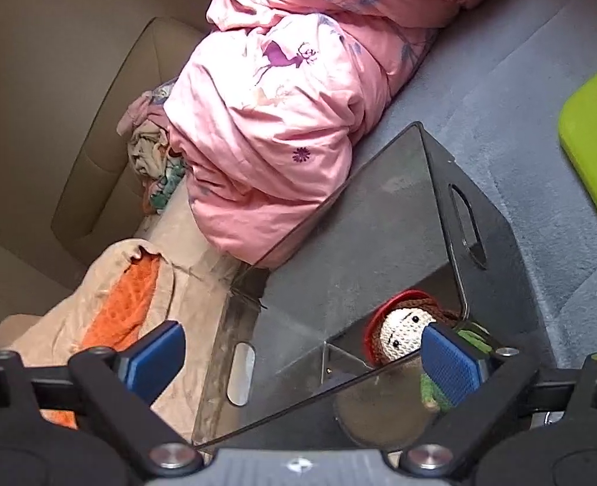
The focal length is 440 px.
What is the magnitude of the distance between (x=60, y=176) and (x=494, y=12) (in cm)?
268.3

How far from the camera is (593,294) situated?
0.831 ft

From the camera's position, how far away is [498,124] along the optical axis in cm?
45.2

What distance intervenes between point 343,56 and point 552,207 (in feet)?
1.445

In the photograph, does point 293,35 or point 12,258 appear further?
point 12,258

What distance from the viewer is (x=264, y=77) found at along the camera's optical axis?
0.642 metres

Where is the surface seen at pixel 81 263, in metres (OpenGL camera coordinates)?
(-1.590, -0.155, -2.935)

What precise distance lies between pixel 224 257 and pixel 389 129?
0.679 m

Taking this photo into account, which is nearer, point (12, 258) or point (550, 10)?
point (550, 10)

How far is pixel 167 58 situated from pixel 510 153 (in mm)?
1837

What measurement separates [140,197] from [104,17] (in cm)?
102.7

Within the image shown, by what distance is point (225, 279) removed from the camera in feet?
3.904

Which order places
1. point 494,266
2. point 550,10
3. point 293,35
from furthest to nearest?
1. point 293,35
2. point 550,10
3. point 494,266

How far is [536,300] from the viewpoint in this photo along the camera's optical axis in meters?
0.301

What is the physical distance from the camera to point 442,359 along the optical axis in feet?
0.372

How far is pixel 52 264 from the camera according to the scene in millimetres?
3153

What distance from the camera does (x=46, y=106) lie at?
2.182 metres

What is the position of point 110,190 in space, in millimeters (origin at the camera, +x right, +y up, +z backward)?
(-1124, 306, -2434)

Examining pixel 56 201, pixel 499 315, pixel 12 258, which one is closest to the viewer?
pixel 499 315

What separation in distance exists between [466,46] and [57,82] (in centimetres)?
226.3

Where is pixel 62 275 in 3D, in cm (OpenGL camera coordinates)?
(-192.6, -27.5, -320.8)

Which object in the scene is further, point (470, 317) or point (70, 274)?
point (70, 274)

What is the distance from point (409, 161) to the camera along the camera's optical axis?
36.6 cm
